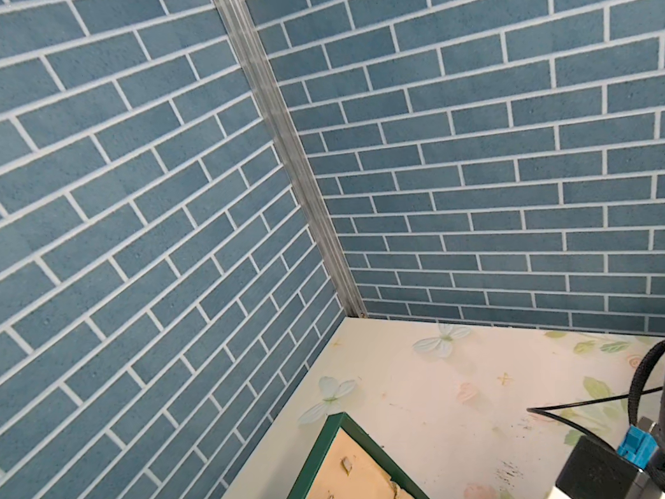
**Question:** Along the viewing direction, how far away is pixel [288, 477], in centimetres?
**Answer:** The depth is 67.9 cm.

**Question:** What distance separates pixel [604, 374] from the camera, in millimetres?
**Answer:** I'd say 586 mm.

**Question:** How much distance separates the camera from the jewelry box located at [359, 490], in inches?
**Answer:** 17.1 in, roughly.

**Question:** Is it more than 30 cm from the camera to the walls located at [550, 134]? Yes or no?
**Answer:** yes

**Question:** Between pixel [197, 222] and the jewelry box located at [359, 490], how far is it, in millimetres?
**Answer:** It comes to 444 mm.

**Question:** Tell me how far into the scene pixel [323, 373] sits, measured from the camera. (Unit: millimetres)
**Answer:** The depth is 843 mm.

